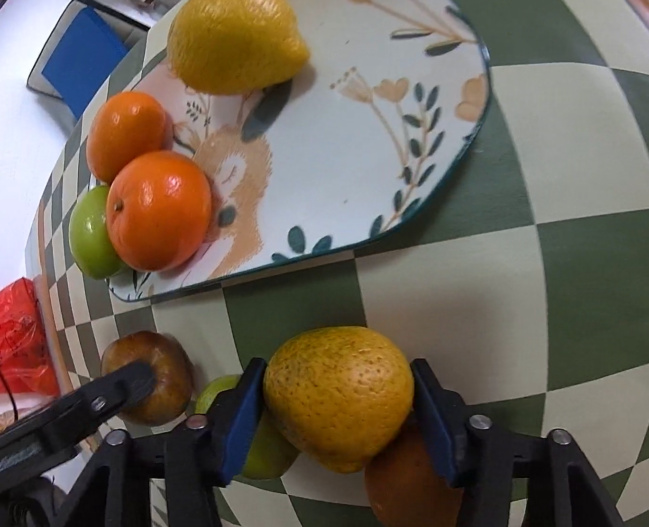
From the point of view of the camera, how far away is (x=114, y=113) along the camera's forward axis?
121 mm

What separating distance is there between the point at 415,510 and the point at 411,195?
0.108m

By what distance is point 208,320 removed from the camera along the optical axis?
166 mm

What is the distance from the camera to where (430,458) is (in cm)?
7.3

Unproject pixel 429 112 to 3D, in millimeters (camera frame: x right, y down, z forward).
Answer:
(39, -59, 96)

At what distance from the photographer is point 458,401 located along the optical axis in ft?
0.263

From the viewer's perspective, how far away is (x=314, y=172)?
0.122 metres

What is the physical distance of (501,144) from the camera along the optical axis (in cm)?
9.9

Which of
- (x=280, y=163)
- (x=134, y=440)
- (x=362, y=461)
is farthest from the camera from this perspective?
(x=280, y=163)

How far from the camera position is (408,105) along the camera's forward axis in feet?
0.338

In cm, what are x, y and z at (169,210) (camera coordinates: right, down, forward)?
(-6.6, -2.4, 11.2)

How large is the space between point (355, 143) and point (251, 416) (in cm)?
11.2

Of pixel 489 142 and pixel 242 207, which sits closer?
pixel 489 142

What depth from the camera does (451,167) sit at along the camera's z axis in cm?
8.2

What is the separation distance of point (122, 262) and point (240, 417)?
0.128 meters

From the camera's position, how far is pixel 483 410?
0.107 metres

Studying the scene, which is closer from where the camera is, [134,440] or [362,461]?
[134,440]

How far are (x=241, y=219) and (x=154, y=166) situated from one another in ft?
0.166

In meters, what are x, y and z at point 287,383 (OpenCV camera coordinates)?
(-0.012, 0.039, 0.089)

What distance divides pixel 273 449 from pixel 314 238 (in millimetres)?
90

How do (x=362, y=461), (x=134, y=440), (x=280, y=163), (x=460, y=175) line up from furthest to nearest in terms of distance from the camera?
(x=280, y=163)
(x=460, y=175)
(x=362, y=461)
(x=134, y=440)

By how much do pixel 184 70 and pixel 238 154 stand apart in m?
0.055

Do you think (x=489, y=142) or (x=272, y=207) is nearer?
(x=489, y=142)
